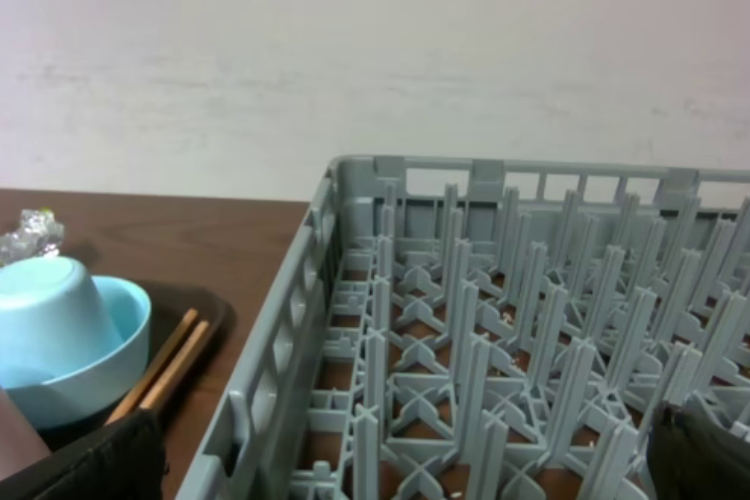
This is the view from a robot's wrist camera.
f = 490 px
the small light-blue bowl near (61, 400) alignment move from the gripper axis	Left: 7.6 in, down: 4.4 in.
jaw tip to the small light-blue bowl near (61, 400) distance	10.6 in.
